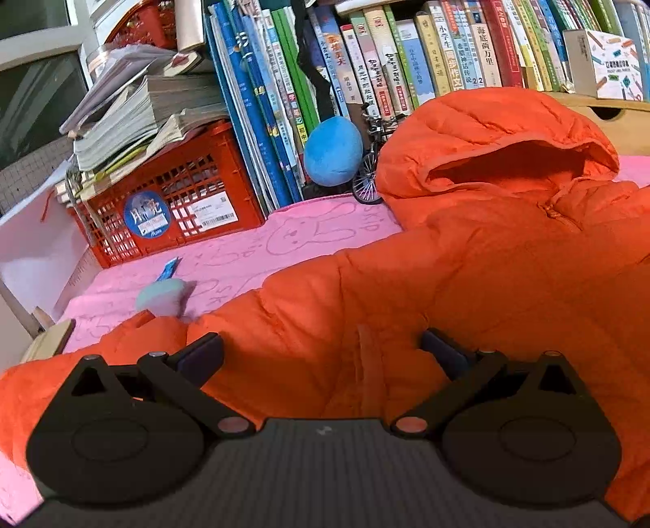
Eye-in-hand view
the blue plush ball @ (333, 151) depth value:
29.5 cm.
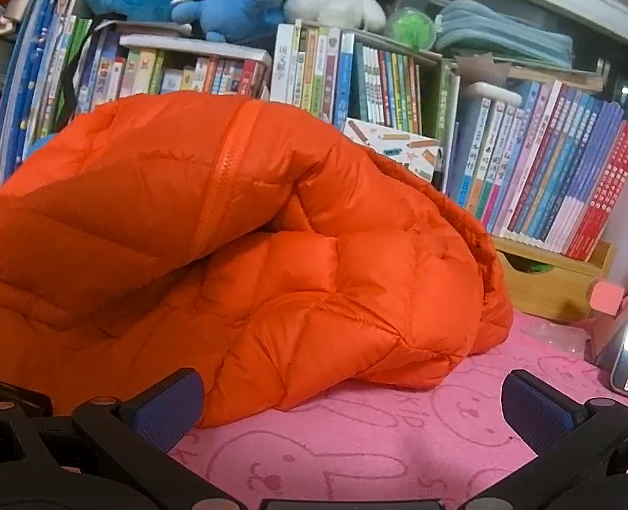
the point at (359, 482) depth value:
20.6 cm.
